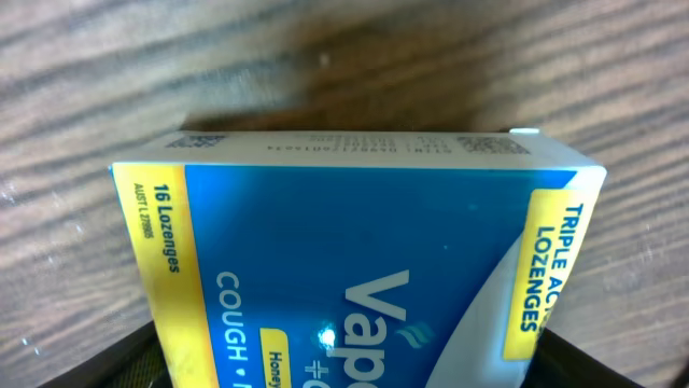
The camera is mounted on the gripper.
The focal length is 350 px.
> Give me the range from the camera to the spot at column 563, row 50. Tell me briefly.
Close to 7.5 cm.
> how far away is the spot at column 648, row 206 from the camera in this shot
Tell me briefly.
Close to 9.2 cm.
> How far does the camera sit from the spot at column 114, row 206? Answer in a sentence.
That's 8.8 cm.
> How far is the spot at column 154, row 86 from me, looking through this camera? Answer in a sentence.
The spot at column 154, row 86 sits about 7.7 cm away.
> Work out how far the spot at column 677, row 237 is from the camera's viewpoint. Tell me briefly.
Around 9.6 cm.
